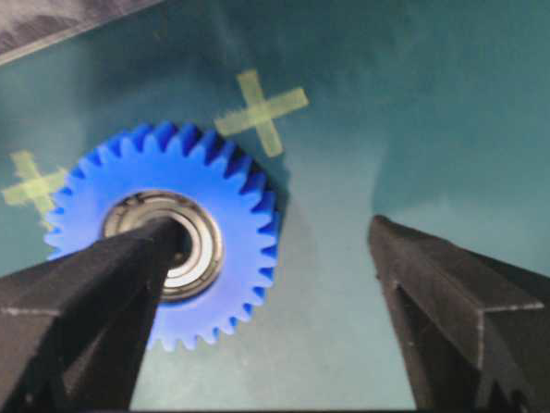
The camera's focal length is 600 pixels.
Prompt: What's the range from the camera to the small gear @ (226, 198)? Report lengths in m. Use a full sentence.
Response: In camera coordinates, the small gear @ (226, 198) has a depth of 0.159 m.

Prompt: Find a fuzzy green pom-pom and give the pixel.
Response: There isn't a fuzzy green pom-pom in this view.

